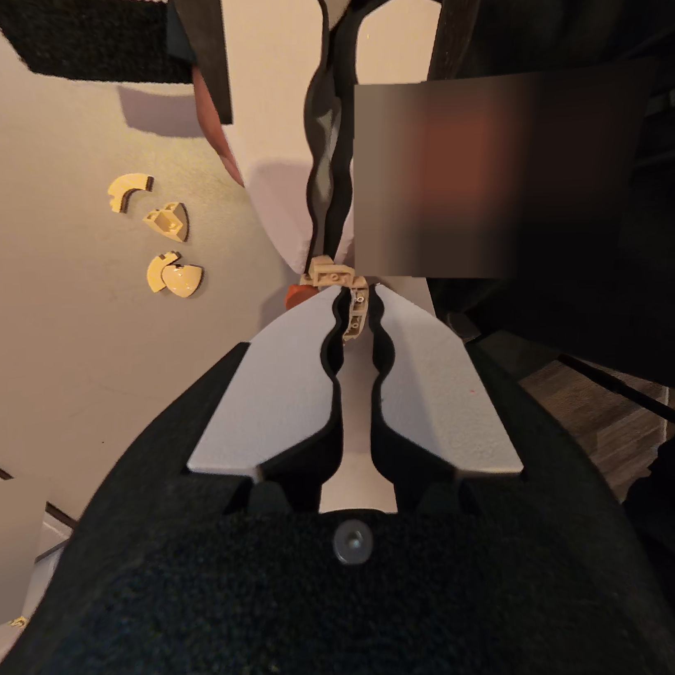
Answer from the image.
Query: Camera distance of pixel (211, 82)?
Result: 3.4 in from the camera.
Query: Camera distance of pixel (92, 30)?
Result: 4.0 in from the camera.
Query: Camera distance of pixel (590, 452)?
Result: 71.6 in from the camera.
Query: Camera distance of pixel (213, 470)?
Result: 2.6 in from the camera.
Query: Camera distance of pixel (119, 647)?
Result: 1.7 in from the camera.
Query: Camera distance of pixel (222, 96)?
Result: 3.5 in from the camera.
